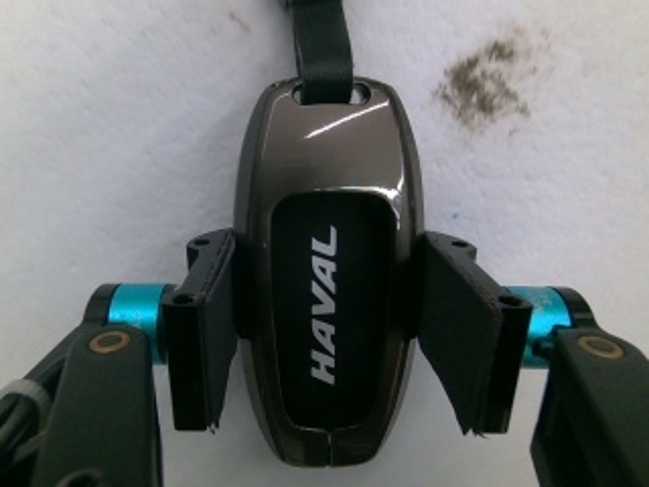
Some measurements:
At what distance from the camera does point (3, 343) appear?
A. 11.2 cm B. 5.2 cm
A
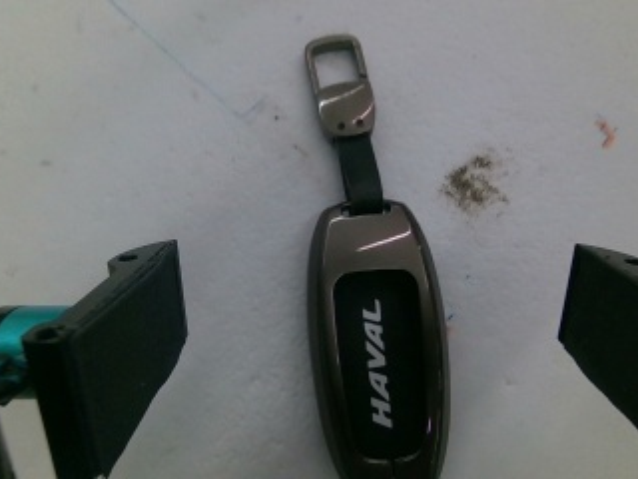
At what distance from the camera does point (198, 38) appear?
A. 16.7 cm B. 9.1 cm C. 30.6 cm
A
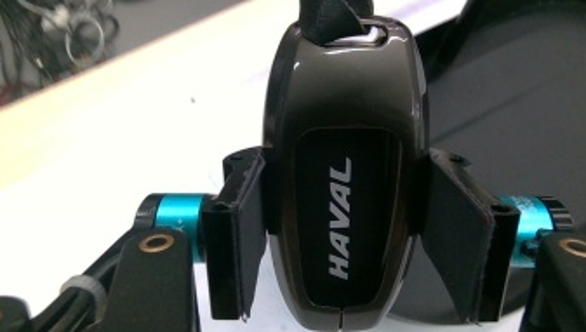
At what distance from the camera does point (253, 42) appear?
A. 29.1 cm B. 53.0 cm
A
